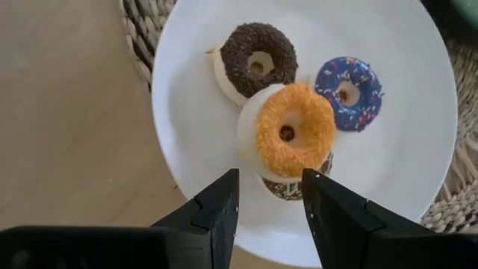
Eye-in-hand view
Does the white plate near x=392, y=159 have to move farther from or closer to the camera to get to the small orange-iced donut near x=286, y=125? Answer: closer
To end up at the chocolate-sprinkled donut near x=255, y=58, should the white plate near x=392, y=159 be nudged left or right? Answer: left
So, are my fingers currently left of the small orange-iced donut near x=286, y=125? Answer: yep
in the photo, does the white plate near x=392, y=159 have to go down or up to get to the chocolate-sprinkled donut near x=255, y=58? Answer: up
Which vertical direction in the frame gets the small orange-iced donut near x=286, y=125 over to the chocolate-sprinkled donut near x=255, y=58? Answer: up
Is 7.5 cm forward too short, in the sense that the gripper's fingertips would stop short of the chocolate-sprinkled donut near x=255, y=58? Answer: nope
